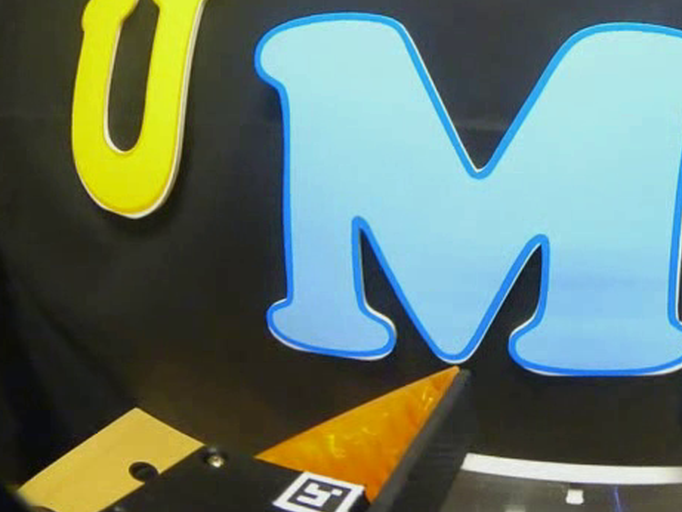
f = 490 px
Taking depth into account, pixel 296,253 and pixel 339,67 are seventeen centimetres apart.
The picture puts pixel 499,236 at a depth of thirty centimetres.
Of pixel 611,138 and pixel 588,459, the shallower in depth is pixel 611,138.
